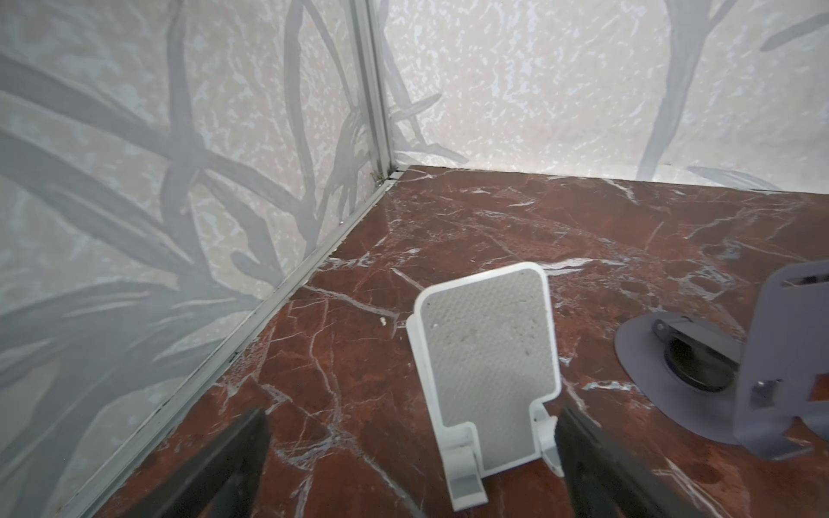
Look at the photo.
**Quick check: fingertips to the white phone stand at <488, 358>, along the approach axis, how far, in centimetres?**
4.2 centimetres

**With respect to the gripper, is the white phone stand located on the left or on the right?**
right

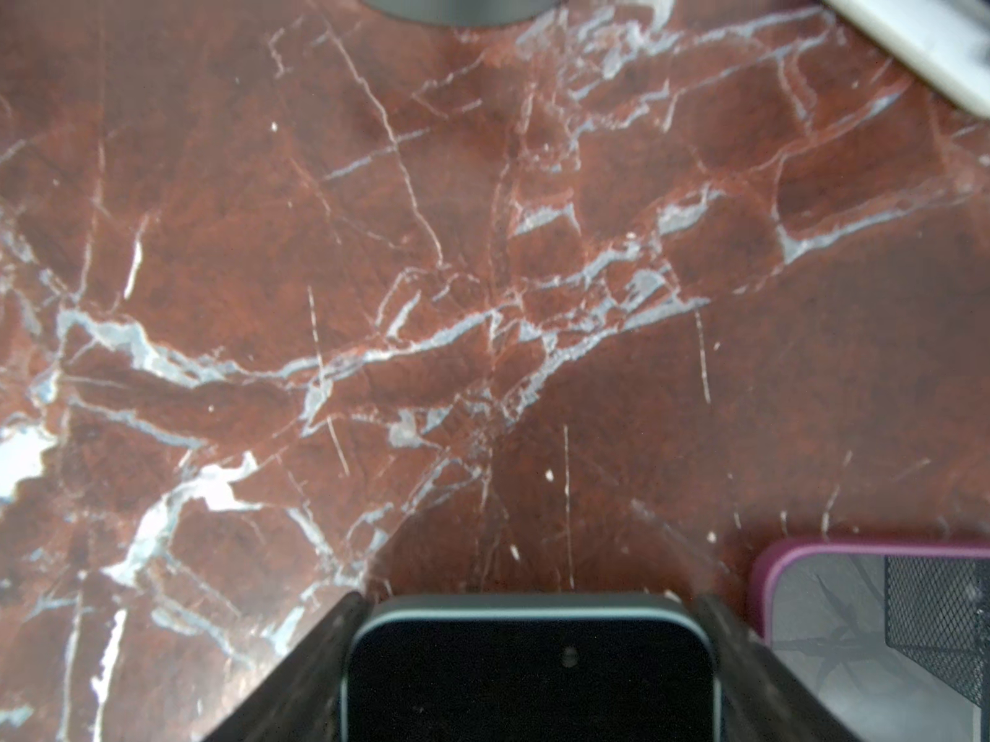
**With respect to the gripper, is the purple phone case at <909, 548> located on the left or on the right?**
right

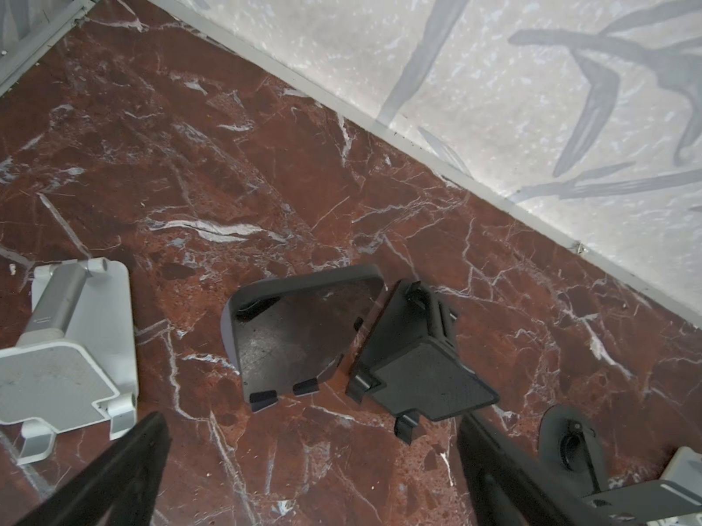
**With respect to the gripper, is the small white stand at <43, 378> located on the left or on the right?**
left

